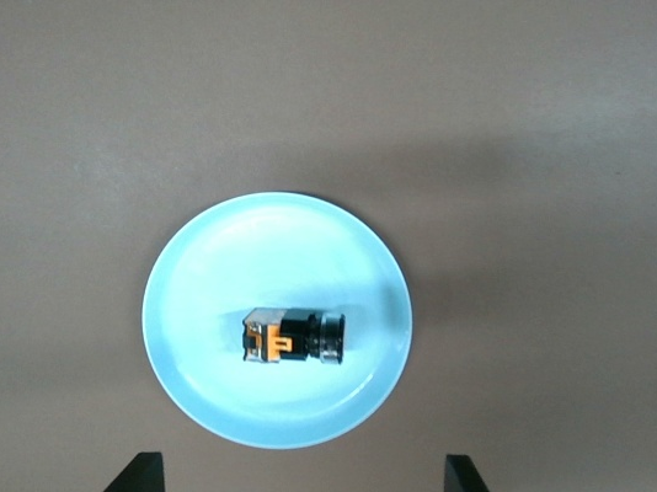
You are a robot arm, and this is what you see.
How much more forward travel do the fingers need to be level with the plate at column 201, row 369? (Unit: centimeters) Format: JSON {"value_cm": 18.5}
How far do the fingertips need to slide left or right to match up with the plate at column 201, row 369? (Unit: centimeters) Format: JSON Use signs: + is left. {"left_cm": 8.7}
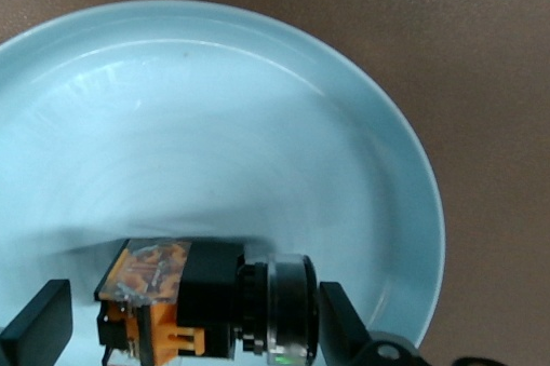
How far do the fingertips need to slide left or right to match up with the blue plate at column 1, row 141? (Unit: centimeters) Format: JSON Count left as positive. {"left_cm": 6.1}
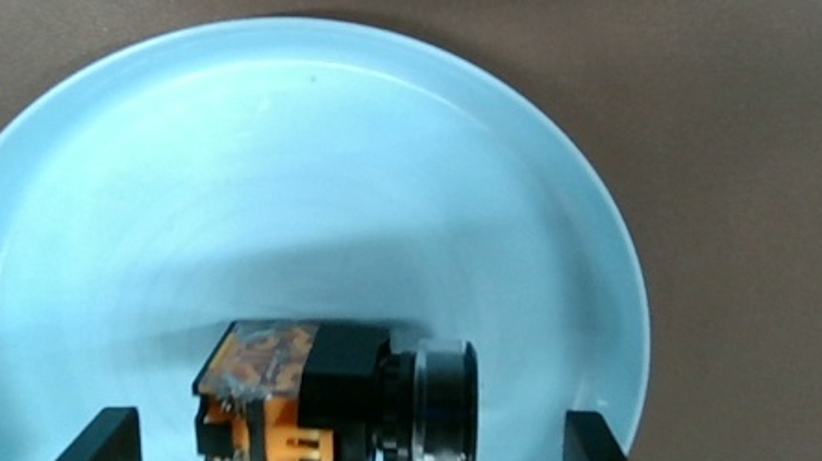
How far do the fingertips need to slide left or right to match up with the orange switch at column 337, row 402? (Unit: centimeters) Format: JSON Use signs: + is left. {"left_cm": 0.3}
